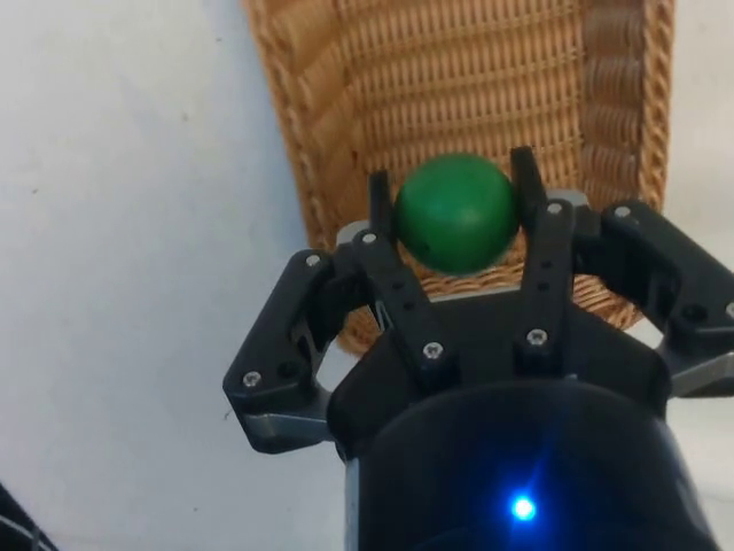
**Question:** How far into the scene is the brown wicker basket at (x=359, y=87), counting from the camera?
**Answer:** 388 millimeters

